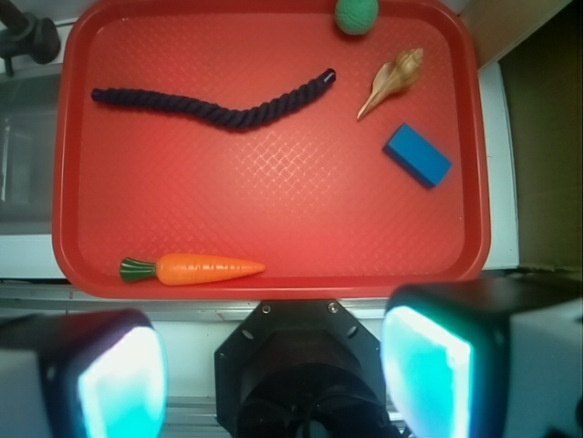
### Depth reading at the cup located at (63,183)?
This photo doesn't show any cup.

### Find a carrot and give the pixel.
(193,268)

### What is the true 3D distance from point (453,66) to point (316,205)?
approx. 0.208 metres

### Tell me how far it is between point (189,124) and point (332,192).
approx. 0.154 metres

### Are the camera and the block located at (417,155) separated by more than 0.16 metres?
yep

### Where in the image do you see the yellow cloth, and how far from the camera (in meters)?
I can't spot any yellow cloth.

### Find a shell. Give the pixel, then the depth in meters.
(392,82), 0.276 metres

